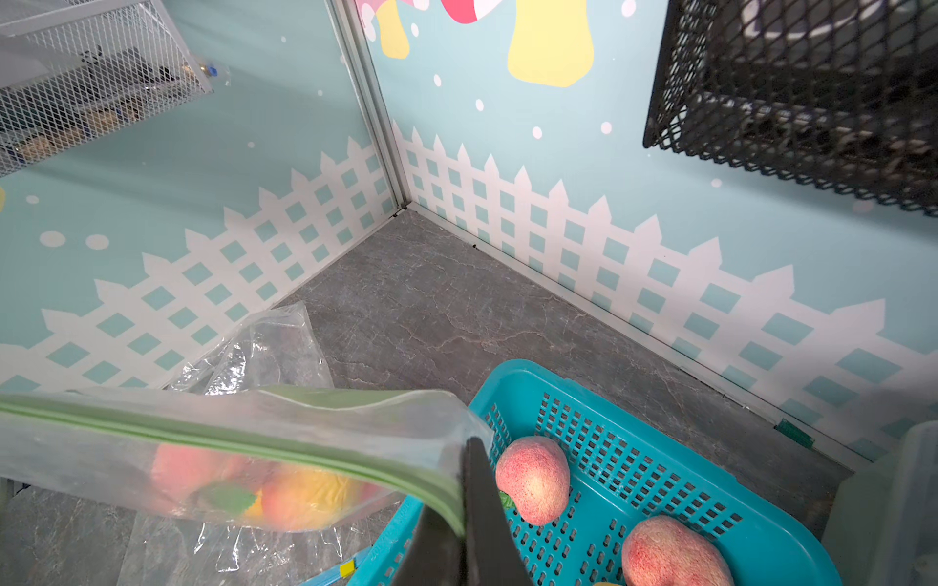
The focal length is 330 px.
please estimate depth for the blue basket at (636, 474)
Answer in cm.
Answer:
It's roughly 30.1cm from the lens.
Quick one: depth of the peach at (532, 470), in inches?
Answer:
About 12.1in.
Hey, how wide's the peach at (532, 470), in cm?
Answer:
6.3cm, roughly.
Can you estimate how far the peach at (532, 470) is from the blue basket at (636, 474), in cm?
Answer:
Somewhere around 9.4cm.
